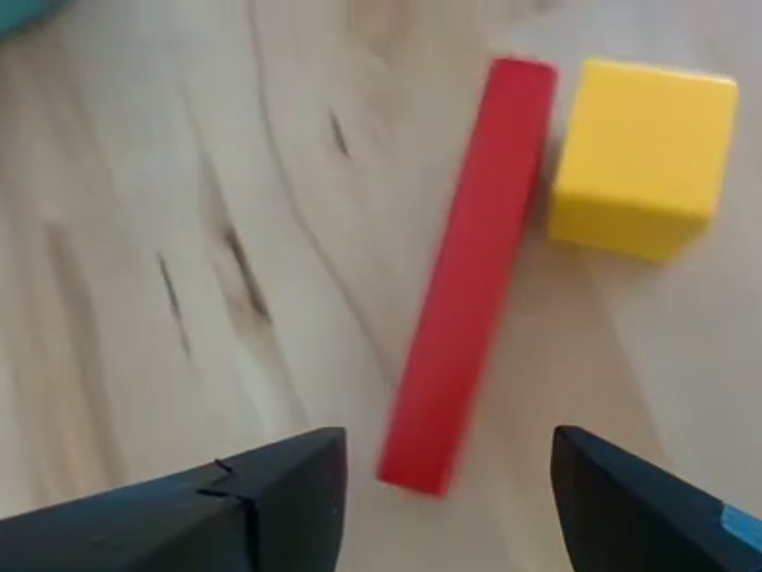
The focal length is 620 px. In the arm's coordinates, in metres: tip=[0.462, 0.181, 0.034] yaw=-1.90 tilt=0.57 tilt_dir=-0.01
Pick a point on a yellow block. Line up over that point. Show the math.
Yellow block: at (650, 122)
Where the gripper would land: (454, 457)
Gap right in the image ≈ 0.040 m
Gap up in the image ≈ 0.063 m
Image right, in the arm's axes = (cos(yaw), sin(yaw)) = (cos(-1.90), sin(-1.90)) = (-0.323, -0.946)
Image up, in the arm's axes = (-sin(yaw), cos(yaw)) = (0.946, -0.323)
Move = gap right × image right + gap up × image up = 0.040 × (-0.323, -0.946) + 0.063 × (0.946, -0.323) = (0.047, -0.058) m
New position = tip + move = (0.462, 0.181) + (0.047, -0.058) = (0.509, 0.123) m
Length of the move = √(0.047² + (-0.058)²) = 0.075 m
Lined up to begin with (within 0.02 m)? 0.075 ≥ 0.02, so no
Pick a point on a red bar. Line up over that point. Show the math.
Red bar: at (465, 298)
Where the gripper would land: (454, 457)
Gap right in the image ≈ 0.003 m
Gap up in the image ≈ 0.031 m
Image right, in the arm's axes = (cos(yaw), sin(yaw)) = (cos(-1.90), sin(-1.90)) = (-0.323, -0.946)
Image up, in the arm's axes = (-sin(yaw), cos(yaw)) = (0.946, -0.323)
Move = gap right × image right + gap up × image up = 0.003 × (-0.323, -0.946) + 0.031 × (0.946, -0.323) = (0.028, -0.013) m
New position = tip + move = (0.462, 0.181) + (0.028, -0.013) = (0.490, 0.168) m
Length of the move = √(0.028² + (-0.013)²) = 0.031 m
Lined up to begin with (within 0.02 m)? 0.031 ≥ 0.02, so no
